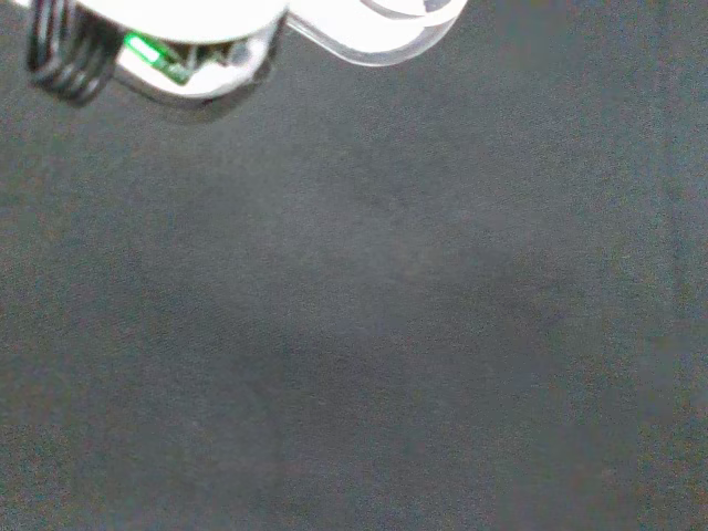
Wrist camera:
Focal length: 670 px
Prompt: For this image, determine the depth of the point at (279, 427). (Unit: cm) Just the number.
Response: 17

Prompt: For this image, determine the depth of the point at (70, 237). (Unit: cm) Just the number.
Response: 18

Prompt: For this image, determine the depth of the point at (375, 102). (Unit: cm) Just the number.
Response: 22

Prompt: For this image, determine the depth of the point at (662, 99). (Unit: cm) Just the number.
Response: 26

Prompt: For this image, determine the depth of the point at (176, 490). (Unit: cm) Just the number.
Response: 16

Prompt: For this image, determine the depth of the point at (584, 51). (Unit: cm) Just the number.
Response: 26

